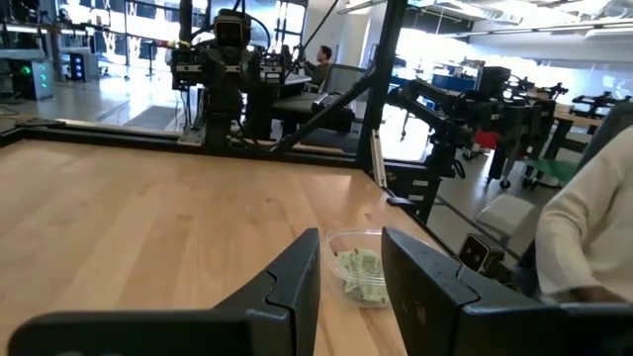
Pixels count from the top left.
Q: The surface at x=117, y=70 — depth? Measure in cm.
A: 457.5
Q: Camera-to-surface at x=423, y=177 range? Measure in cm.
A: 88.6
Q: What is the distance between the camera and the surface at x=133, y=194? Measure in cm.
A: 50.3
Q: Of the two, the surface at x=14, y=142 and the surface at x=417, y=275, which is closest to the camera?
A: surface at x=417, y=275
Q: Is the surface at x=78, y=235 out past 20 centimeters from the camera?
A: yes
Q: How far off is the surface at x=297, y=22 from whoever took this picture? Measure in cm.
A: 372.7
Q: Length of the straight line joining the surface at x=133, y=194 and the surface at x=78, y=235? Measure in cm.
A: 12.8
Q: What distance separates the surface at x=417, y=275 from the surface at x=117, y=70? Measure in cm.
A: 561.5
